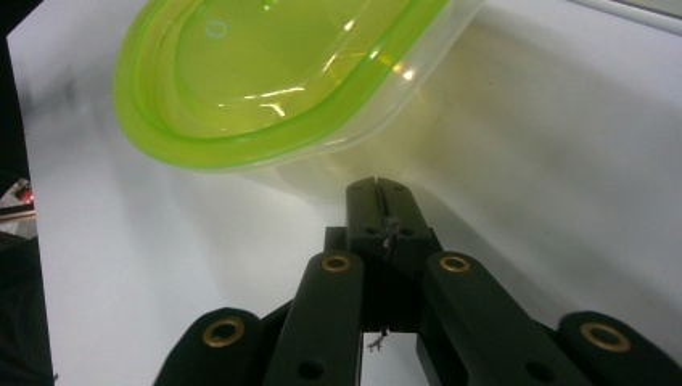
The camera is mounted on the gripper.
Which one is deeper in the image, the spot at column 573, row 251 or the spot at column 253, row 184? Answer: the spot at column 253, row 184
How far into the scene is the spot at column 550, row 147, counting from the camera? Answer: approximately 109 mm
What is the depth value of the spot at column 595, row 271? Answer: approximately 91 mm
Estimate the camera's range to the spot at column 262, row 267. Answer: approximately 132 mm
Checking: how far is the spot at column 264, row 221 from my camera right now? Answer: approximately 141 mm
Tell me how far into the scene the spot at column 555, row 319 sits, measured from the camera. Answer: approximately 91 mm
Could you work out the distance between the spot at column 573, row 251 and the spot at column 264, row 221? Answer: approximately 105 mm
